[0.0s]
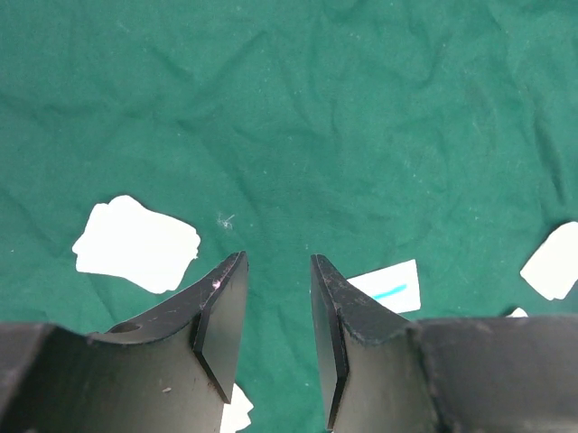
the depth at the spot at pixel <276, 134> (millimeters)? Approximately 250 mm.
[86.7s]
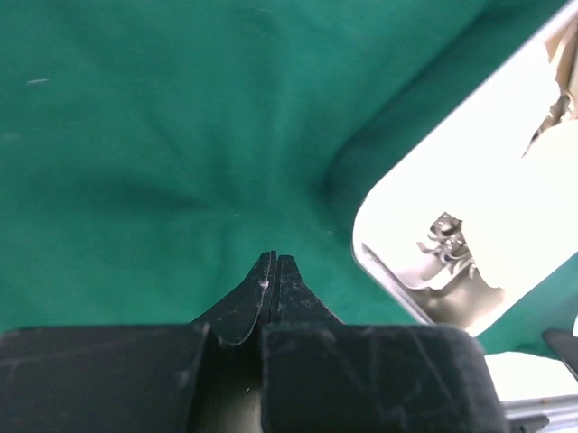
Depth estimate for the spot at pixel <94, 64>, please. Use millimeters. Its depth is about 118 mm.
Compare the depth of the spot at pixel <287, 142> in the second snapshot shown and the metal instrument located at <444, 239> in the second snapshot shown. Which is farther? I think the metal instrument located at <444, 239> in the second snapshot shown.
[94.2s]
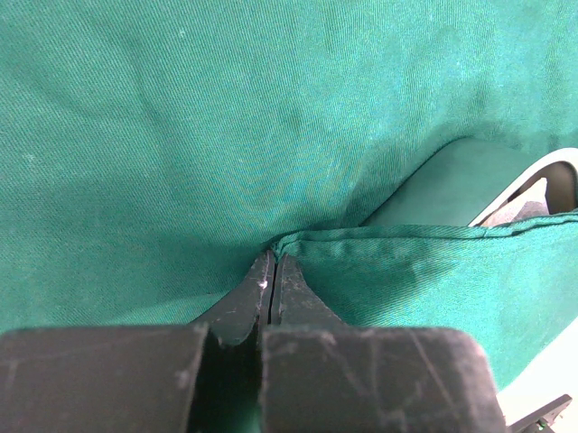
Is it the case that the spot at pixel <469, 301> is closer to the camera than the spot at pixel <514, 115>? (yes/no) yes
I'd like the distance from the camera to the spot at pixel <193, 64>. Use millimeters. The camera is 101 mm from the spot at pixel <193, 64>.
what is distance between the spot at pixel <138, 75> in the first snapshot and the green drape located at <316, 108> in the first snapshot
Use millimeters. Best guess: 119 mm.
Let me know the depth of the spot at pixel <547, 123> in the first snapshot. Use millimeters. Estimated at 295 mm.
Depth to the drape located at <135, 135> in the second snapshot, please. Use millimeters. I'd say 134 mm.
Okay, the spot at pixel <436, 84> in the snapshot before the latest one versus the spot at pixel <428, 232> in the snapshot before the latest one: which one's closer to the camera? The spot at pixel <436, 84> in the snapshot before the latest one, it seems.
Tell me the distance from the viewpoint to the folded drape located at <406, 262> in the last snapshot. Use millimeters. 125 mm, roughly.
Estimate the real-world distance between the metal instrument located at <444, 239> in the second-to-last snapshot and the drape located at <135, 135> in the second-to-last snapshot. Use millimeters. Straight line: 194 mm.
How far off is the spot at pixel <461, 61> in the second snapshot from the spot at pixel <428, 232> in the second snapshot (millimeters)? Just about 101 mm.
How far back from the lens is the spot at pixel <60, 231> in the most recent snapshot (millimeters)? Close to 107 mm.
